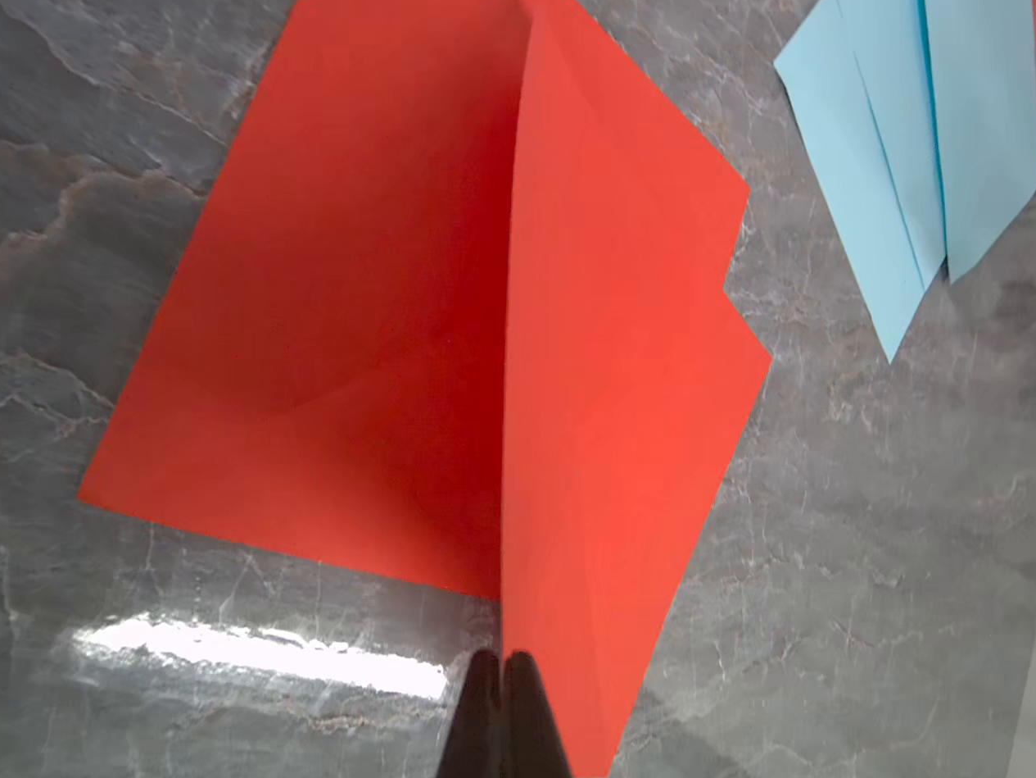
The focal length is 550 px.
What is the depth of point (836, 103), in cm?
28.4
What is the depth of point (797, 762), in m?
0.313
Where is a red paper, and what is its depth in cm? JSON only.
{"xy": [455, 363], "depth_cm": 17.7}
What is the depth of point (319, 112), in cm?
14.9
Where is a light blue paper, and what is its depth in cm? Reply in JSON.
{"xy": [816, 65], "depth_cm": 27.2}
